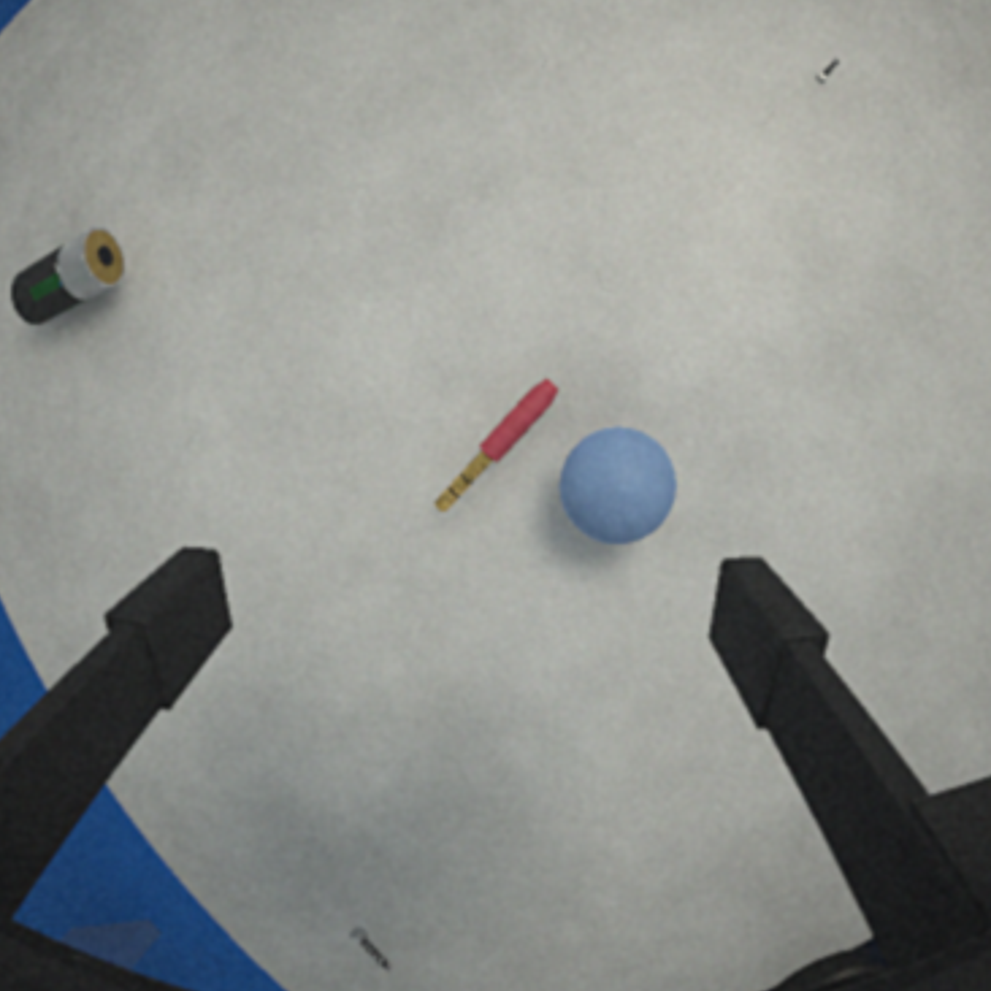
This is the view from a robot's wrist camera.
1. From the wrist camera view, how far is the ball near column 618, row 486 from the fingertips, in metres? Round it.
Approximately 0.09 m.
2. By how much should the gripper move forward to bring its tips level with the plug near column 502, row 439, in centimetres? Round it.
12 cm from the fingertips.
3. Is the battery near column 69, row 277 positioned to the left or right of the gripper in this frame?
Left!
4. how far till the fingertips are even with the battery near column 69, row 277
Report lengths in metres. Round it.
Roughly 0.14 m ahead of the tips.
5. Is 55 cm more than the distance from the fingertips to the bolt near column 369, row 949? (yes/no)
yes
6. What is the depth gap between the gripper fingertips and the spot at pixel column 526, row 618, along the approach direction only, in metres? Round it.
About 0.12 m.
